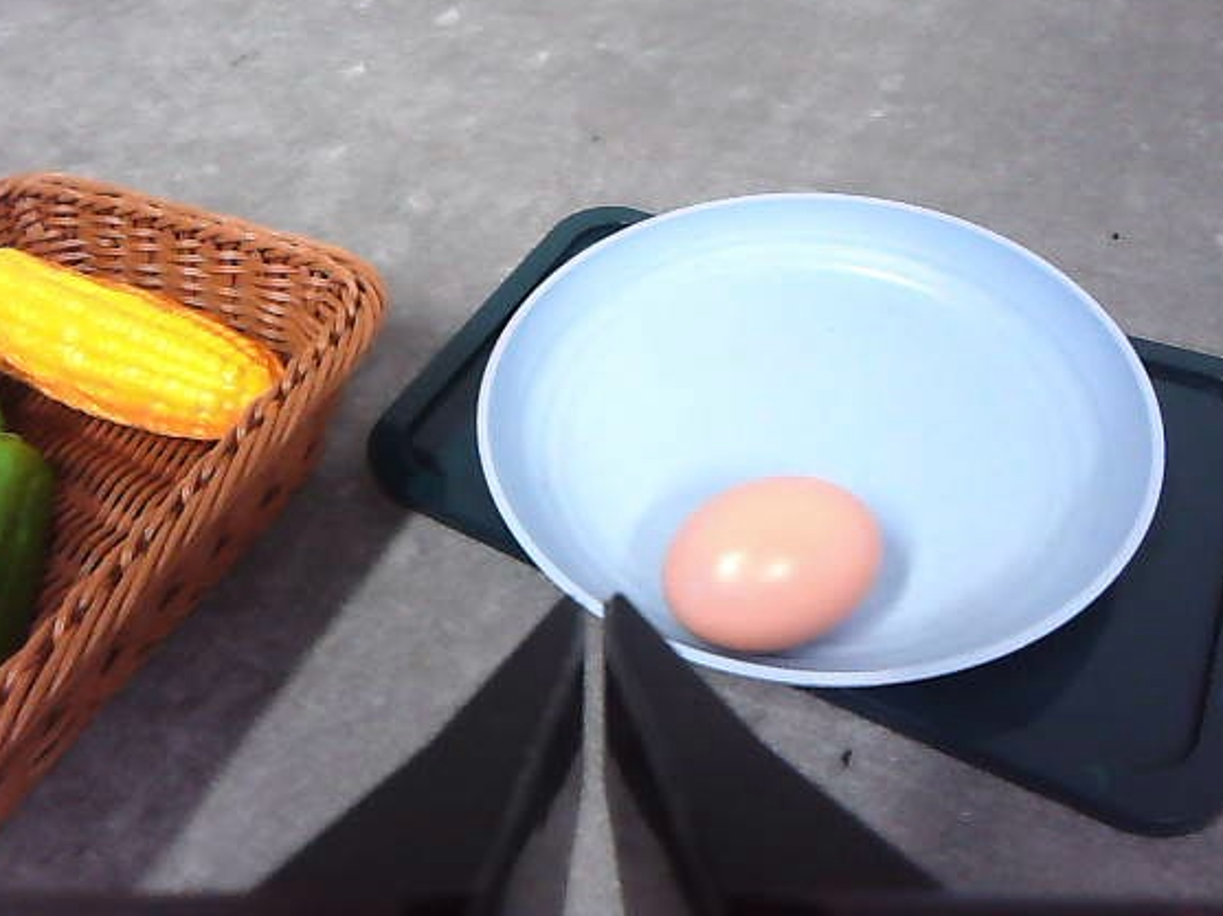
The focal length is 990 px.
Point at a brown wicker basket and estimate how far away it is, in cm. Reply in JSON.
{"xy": [284, 436], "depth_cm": 27.5}
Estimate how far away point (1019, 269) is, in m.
0.330
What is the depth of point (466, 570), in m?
0.306
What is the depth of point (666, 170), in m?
0.443
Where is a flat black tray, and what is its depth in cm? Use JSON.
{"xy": [1186, 717], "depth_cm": 24.7}
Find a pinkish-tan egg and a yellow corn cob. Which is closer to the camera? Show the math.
Pinkish-tan egg: at (776, 565), depth ≈ 24.5 cm
Yellow corn cob: at (97, 341), depth ≈ 32.1 cm
Comparison: 24.5 < 32.1
Closer: pinkish-tan egg
